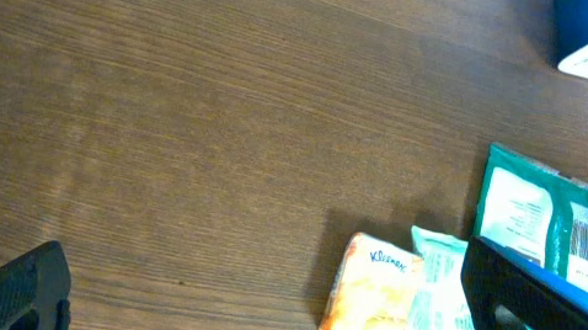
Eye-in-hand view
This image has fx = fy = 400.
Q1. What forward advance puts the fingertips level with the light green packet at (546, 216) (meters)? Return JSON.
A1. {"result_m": 0.201}

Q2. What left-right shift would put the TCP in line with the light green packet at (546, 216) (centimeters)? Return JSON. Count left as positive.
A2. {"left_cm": -24.1}

